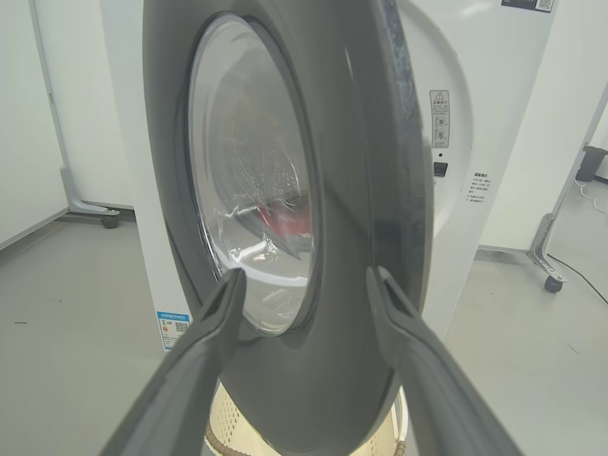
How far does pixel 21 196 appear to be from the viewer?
843 millimetres

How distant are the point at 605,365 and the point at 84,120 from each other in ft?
5.498

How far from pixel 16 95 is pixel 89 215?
38.5 centimetres

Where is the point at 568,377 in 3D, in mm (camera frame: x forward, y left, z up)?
(777, -696, -394)

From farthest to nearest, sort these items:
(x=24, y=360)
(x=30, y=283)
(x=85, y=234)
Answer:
(x=85, y=234) > (x=30, y=283) > (x=24, y=360)

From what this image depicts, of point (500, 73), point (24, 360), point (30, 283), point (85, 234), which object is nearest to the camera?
point (500, 73)

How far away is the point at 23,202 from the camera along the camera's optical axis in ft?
2.795

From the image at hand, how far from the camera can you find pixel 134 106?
16.33 inches

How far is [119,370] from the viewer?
55.8 cm

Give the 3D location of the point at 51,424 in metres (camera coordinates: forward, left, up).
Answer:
(0.450, 0.397, -0.308)

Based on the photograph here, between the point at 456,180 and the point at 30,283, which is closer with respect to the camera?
the point at 456,180

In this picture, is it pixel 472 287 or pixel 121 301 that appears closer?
pixel 121 301

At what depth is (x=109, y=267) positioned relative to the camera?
2.663 ft

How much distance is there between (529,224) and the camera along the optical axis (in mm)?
1102

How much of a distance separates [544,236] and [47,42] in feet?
5.473

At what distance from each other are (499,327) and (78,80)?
142.1 cm

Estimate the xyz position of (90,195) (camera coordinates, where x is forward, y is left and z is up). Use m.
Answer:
(1.012, 0.706, 0.108)

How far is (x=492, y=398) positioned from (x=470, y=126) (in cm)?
61.6

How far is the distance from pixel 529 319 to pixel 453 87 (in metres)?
0.932

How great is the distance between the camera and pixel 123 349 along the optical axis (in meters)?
0.600

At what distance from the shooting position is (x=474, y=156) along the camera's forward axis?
444 mm

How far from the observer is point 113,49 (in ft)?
1.259
